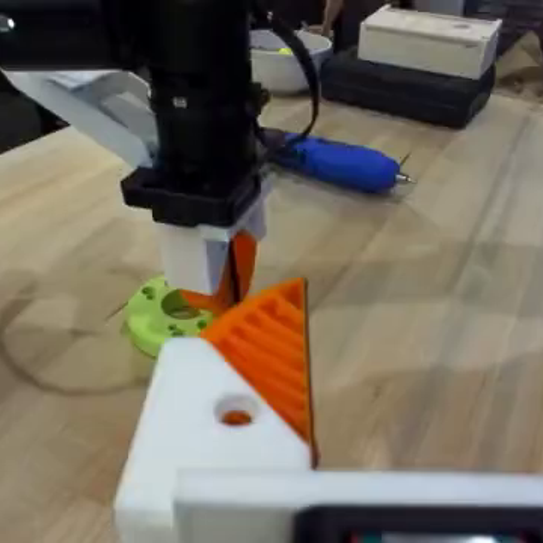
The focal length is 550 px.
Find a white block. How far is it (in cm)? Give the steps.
Position in the image: (432, 42)
Endpoints: (361, 34), (494, 50)
Size in pixels = sqrt((494 - 361)**2 + (50 - 34)**2) = 134 px
True size ~ 19.2 cm
Distance = focal length * true size / size in pixels = 550 * 19.2 / 134 = 78.8 cm
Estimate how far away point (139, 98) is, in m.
0.344
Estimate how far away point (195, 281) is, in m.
0.342
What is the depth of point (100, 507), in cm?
30.0
